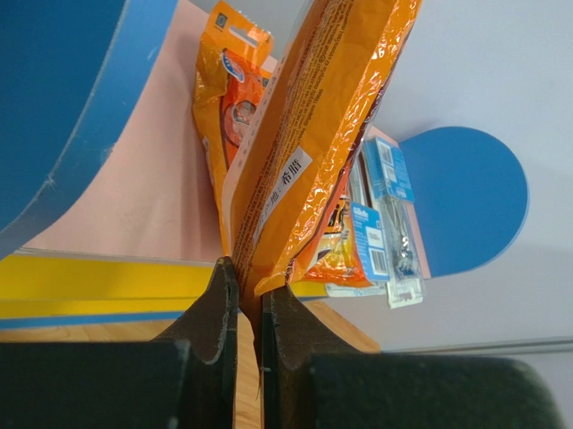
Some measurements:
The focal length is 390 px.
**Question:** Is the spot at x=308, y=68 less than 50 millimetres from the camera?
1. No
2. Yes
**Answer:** 1

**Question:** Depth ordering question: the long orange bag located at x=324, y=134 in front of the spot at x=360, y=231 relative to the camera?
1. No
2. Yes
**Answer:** 2

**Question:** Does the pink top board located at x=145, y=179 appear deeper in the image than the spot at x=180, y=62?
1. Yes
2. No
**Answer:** 2

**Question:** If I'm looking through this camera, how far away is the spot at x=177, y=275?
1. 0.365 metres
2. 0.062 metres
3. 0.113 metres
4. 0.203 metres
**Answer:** 1

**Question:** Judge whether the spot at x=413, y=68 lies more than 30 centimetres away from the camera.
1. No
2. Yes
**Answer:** 2

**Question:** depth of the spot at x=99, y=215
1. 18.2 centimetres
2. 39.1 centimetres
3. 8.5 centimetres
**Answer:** 1

